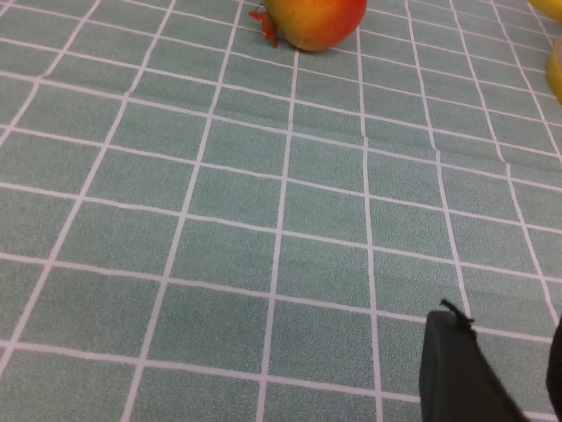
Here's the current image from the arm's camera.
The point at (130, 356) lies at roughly 8.4 in from the camera.
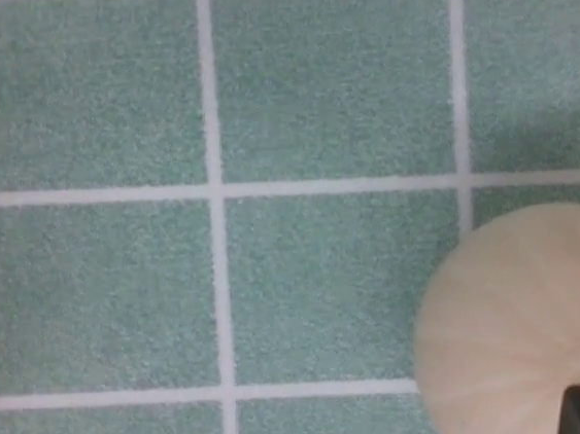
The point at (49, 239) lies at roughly 7.3 in from the camera.
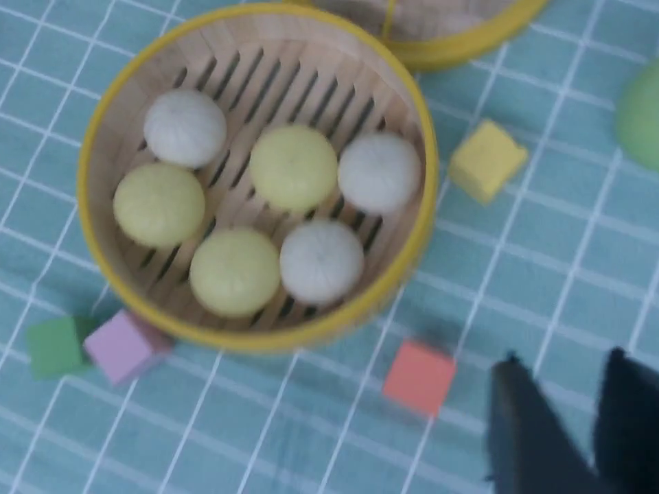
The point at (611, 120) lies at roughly 16.8 in from the camera.
